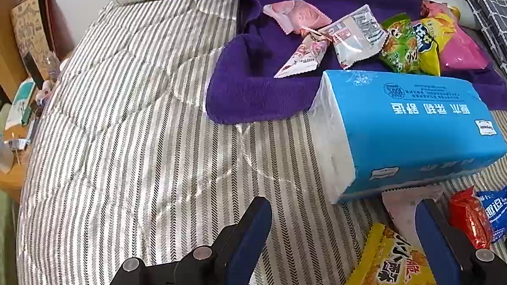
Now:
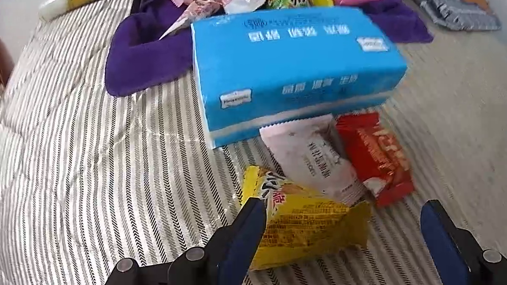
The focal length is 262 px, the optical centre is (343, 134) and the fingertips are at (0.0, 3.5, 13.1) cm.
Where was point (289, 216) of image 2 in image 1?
out of view
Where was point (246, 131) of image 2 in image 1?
[371, 193]
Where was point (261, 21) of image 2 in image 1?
[399, 89]
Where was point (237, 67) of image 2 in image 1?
[385, 141]
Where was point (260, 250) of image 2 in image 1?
out of view
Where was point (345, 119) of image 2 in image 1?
[457, 194]
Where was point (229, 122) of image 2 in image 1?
[364, 188]
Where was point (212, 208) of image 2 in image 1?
[331, 263]
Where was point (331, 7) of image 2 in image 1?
[440, 71]
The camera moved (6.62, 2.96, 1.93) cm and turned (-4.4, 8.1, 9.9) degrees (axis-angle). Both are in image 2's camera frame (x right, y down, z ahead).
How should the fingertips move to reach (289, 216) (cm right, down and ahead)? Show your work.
Same point in image 1: out of view, so can't triangulate
Estimated depth ≈ 12.3 cm
Right of the camera ≈ -2.6 cm
Down from the camera ≈ 4.0 cm
From the fingertips = (right, down, depth) − fingertips = (-2.6, 4.0, 12.3) − (0.0, 3.5, 13.1) = (-2.6, 0.5, -0.8) cm
Between the fingers? maybe
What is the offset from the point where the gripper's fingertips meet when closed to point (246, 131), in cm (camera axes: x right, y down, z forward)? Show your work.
Same point in image 1: (371, 193)
Lens distortion: small
Corrected for the turn = (371, 193) rotated by (4.4, -8.1, -9.9) degrees = (342, 170)
Shift in x = 342 − 246 = 96 px
Pixels from centre = 342 − 343 = -1 px
Depth = (focal length × move right − pixels from centre × move ahead) / shift = (262 × 6.62 − (-1) × 1.93) / 96 = (1734.44 − (-1.93)) / 96 = 1736.37 / 96 = 18.1 cm
Right of the camera ≈ -7.0 cm
Down from the camera ≈ -0.3 cm
From the fingertips = (right, down, depth) − fingertips = (-7.0, -0.3, 18.1) − (0.0, 3.5, 13.1) = (-7.0, -3.8, 5.0) cm
Between the fingers? no
